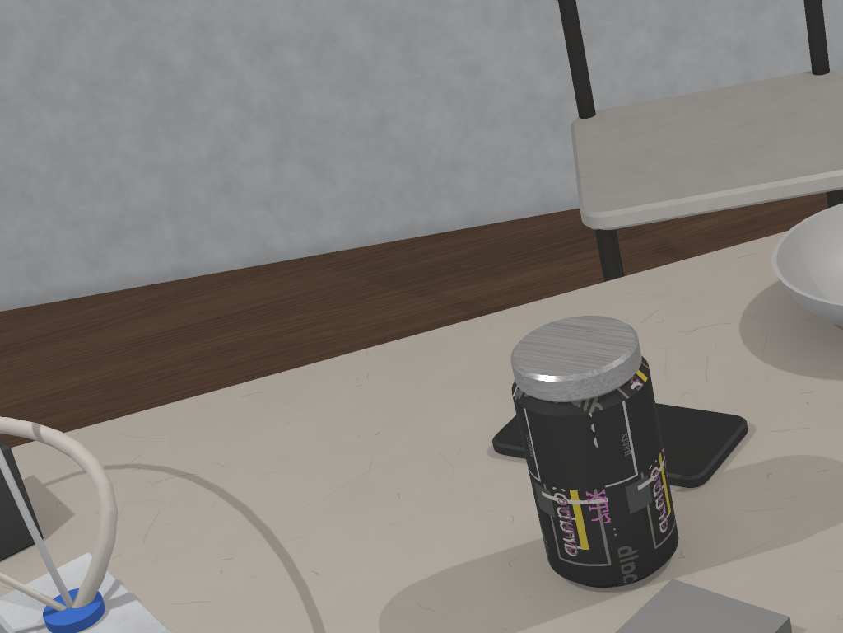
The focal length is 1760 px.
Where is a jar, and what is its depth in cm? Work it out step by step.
Pixel: (593, 451)
Endpoints: (568, 318), (621, 585)
Span in pixels = sqrt((621 - 568)**2 + (585 - 318)**2) = 272 px
Physical span ~ 14.0 cm
Depth = focal length * physical span / span in pixels = 1760 * 14.0 / 272 = 90.6 cm
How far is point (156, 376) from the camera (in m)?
3.416
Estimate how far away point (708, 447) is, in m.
1.003
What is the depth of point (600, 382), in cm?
86.2
